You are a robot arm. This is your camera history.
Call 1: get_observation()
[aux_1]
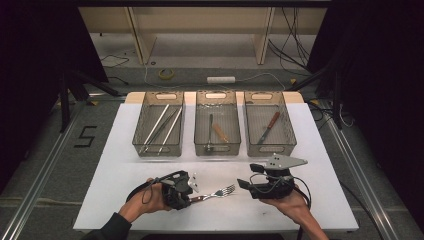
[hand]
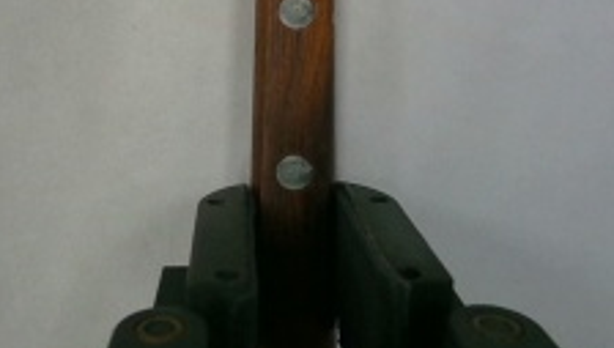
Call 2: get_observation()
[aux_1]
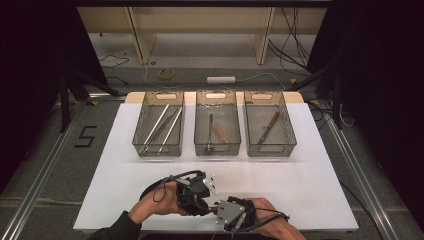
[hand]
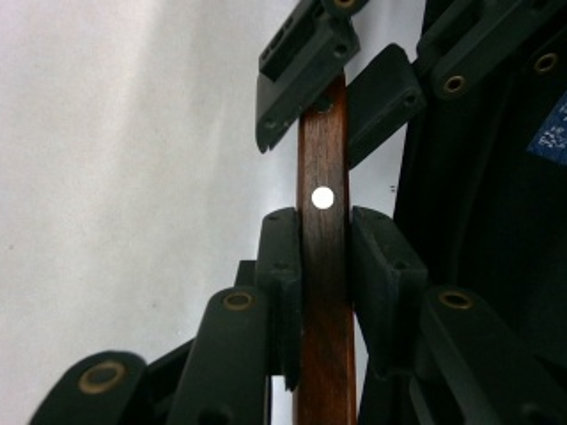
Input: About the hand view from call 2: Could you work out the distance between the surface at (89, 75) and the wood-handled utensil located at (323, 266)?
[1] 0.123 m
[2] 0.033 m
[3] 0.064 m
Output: 1
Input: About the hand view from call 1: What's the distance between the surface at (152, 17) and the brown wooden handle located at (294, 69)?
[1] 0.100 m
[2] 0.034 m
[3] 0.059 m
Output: 2
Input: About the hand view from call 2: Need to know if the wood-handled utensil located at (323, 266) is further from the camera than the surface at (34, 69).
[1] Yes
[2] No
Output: 2
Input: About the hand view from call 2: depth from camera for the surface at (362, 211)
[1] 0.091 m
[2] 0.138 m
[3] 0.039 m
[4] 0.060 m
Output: 1
